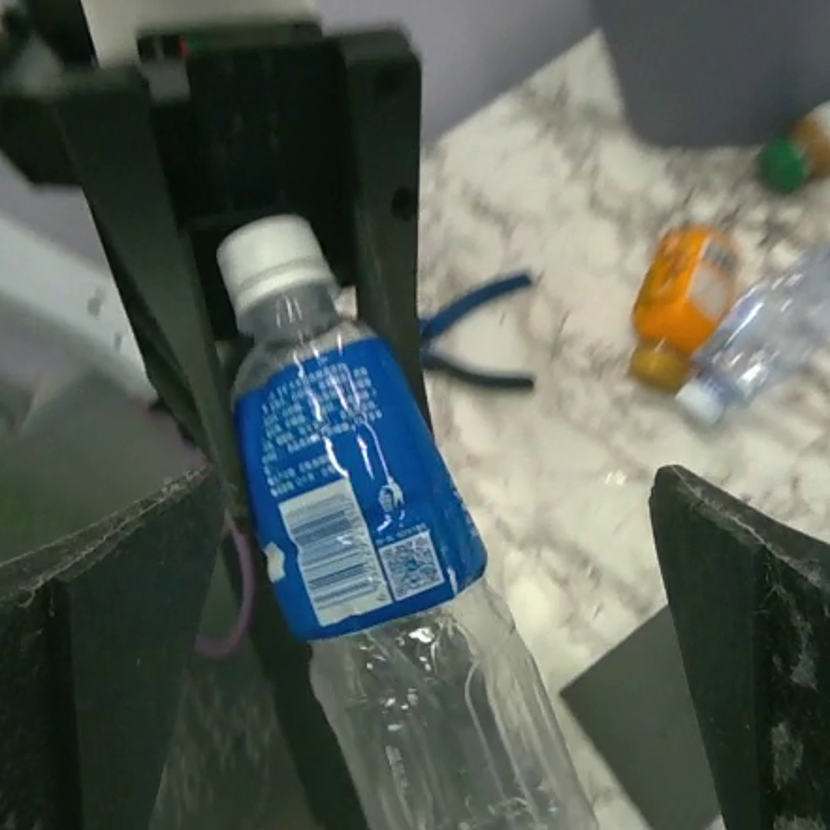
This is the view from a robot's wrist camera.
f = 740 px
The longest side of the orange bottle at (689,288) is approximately 12.2 centimeters.
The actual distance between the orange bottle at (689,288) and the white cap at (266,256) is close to 37.7 centimeters.
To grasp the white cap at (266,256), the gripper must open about 2.8 centimeters.
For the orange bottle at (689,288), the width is 6.4 centimeters.
